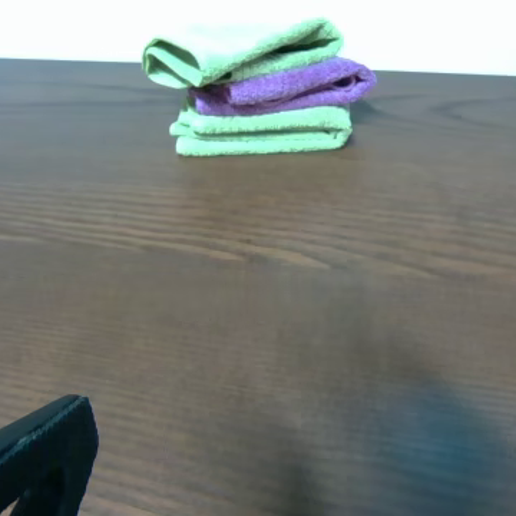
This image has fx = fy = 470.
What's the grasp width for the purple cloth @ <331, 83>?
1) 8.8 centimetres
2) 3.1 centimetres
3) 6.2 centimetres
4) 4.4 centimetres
2)
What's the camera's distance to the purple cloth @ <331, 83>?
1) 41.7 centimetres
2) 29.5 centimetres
1)
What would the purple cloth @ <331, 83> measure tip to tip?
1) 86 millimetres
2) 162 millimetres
2)
